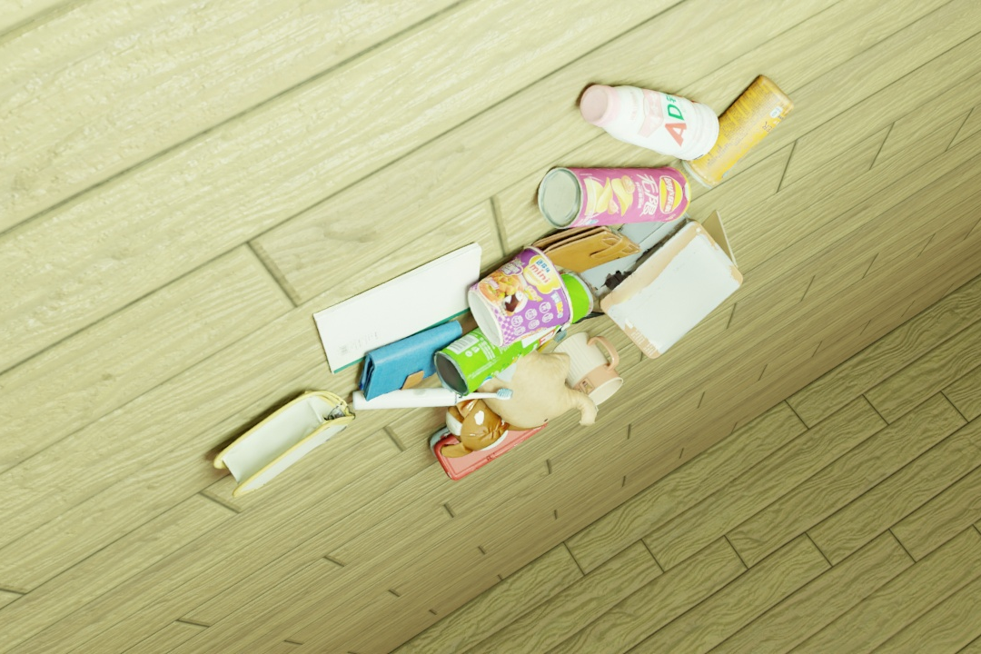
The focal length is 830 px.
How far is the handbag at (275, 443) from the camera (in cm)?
109.5
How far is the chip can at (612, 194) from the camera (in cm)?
101.2
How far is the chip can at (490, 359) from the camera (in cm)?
112.1
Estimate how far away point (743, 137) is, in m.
1.03
